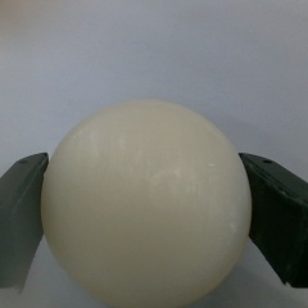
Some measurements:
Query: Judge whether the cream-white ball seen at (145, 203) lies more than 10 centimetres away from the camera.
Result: no
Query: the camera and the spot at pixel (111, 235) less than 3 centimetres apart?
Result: no
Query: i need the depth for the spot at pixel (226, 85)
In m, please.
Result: 0.139 metres
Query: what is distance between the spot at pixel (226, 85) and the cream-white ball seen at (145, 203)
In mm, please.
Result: 91 millimetres
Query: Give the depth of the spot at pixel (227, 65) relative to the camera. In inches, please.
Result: 5.6 inches
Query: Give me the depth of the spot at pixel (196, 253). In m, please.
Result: 0.069 metres
